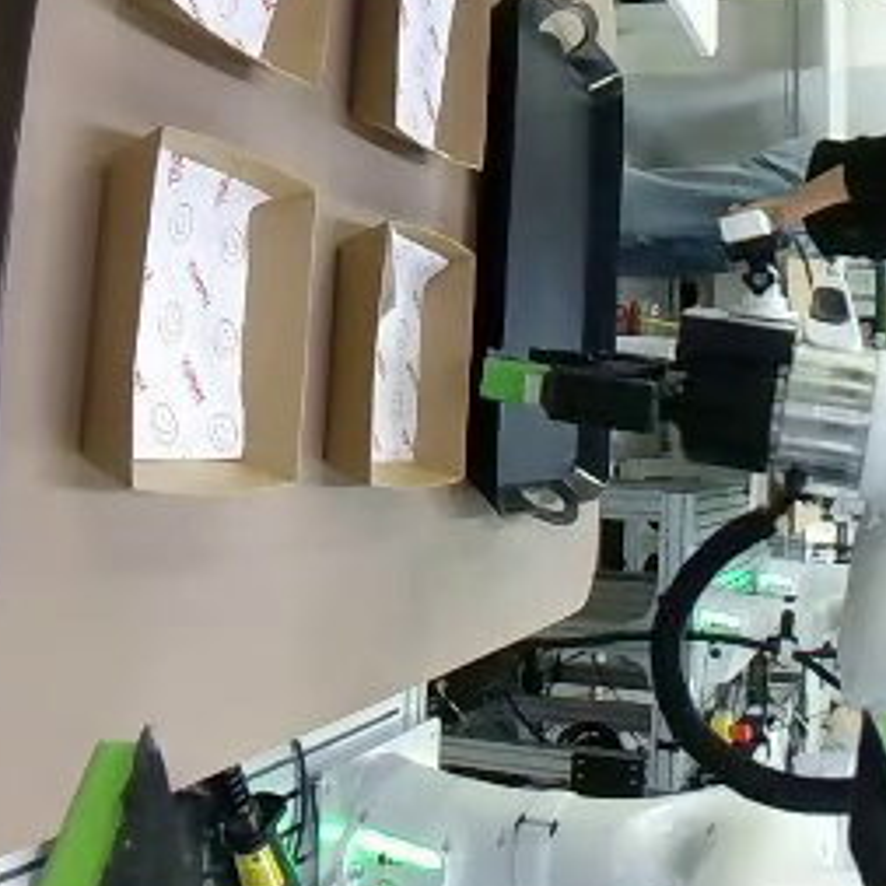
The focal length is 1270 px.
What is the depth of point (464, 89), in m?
0.841
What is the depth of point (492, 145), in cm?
88.9
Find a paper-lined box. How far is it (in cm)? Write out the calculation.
Pixel: (204, 267)
Edges: (186, 490), (217, 145)
Size in pixels = sqrt((217 - 186)^2 + (490 - 145)^2) = 346 px
Physical size ≈ 15.5 cm
Depth = focal length * physical size / size in pixels = 1270 * 15.5 / 346 = 56.9 cm
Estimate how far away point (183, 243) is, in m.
0.544
